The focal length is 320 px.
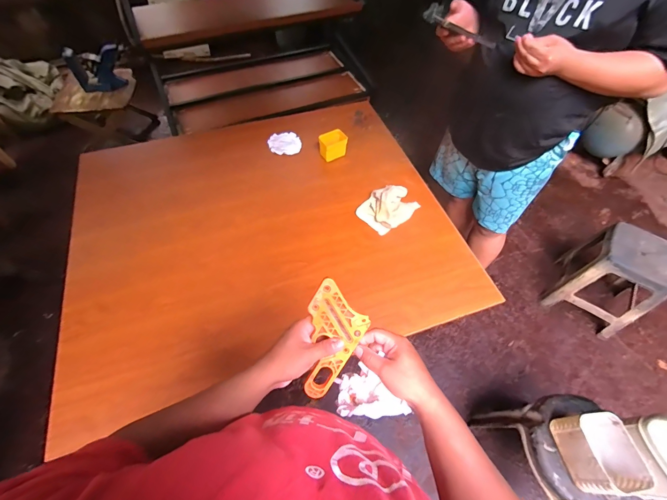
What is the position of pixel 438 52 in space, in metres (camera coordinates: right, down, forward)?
(0.716, -1.350, 2.193)

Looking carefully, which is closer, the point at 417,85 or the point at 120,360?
the point at 120,360

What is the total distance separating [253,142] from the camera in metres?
1.45

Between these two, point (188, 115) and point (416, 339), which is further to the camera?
point (188, 115)

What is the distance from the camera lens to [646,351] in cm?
155.2

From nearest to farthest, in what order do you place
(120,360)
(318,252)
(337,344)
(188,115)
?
(337,344) < (120,360) < (318,252) < (188,115)

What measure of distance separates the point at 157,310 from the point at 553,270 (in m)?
1.86

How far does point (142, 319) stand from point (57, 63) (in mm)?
2125

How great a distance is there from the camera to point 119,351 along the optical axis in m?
0.93

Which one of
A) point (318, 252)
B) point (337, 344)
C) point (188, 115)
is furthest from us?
point (188, 115)

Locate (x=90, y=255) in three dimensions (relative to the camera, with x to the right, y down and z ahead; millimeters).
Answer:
(-828, 20, 1096)

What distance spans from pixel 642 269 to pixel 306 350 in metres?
1.55

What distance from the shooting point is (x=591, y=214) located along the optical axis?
1.94 m

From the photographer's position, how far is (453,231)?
3.975 feet

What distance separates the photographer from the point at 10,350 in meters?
1.38

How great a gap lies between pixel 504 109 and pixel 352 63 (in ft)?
5.03

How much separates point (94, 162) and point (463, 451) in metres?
1.61

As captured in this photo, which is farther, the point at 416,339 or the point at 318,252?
the point at 416,339

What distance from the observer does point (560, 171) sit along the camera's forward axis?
89.68 inches

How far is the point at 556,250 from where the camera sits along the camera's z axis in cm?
182.0

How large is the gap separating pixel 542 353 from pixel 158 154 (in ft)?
6.39

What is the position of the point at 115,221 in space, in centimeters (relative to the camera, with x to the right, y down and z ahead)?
(-80.3, -10.5, 118.3)

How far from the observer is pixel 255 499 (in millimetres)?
227
